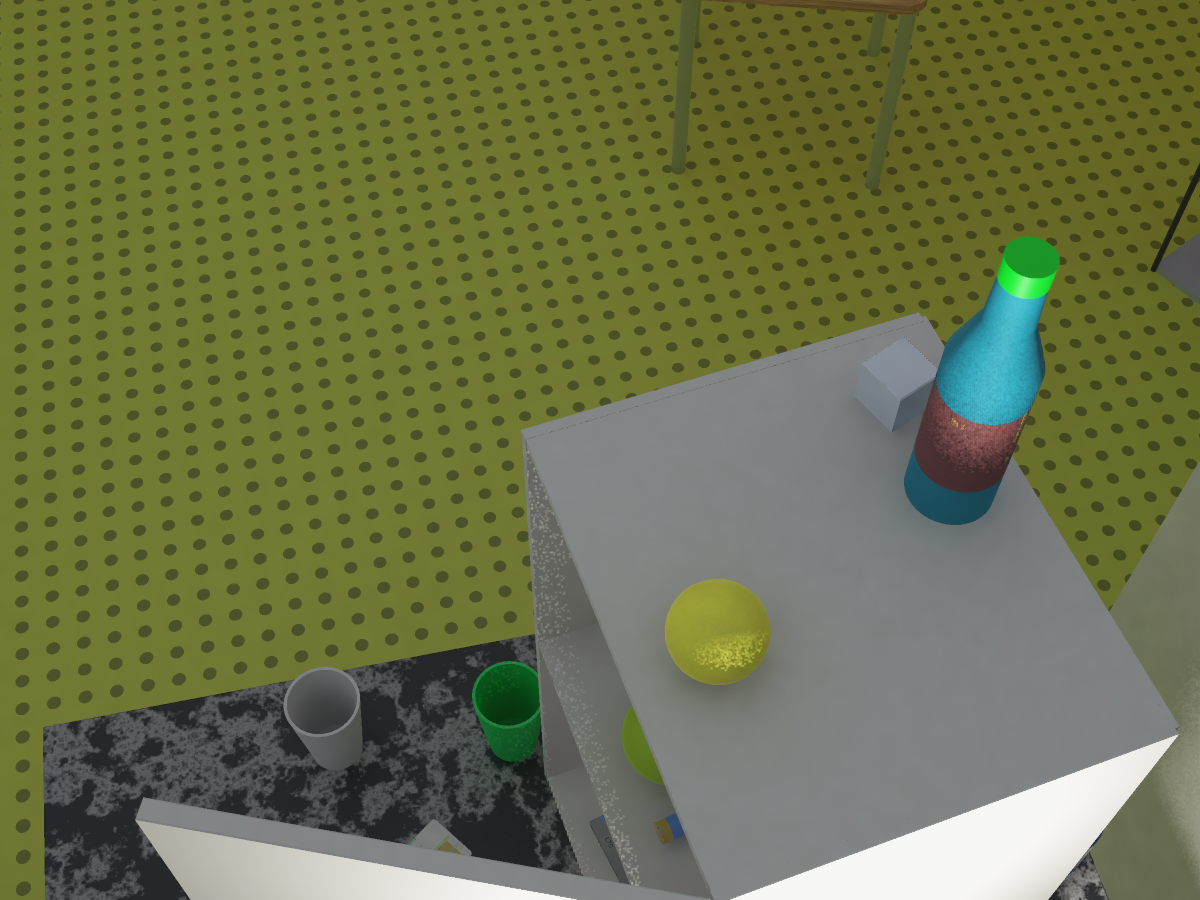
How far is the cup seen at (x=508, y=706) from the cube seen at (x=896, y=384)?
=> 0.69m
Range to the cup seen at (x=508, y=706)?
=> 1.57m
Which of the cube seen at (x=896, y=384) and the point at (x=627, y=721) is the camera farther from?
=> the point at (x=627, y=721)
Which one is closer up, the point at (x=930, y=173) or the point at (x=78, y=821)?
=> the point at (x=78, y=821)
Using depth, how far is the bottle seen at (x=983, y=392) from the ball seen at (x=717, y=631)?
=> 0.21m
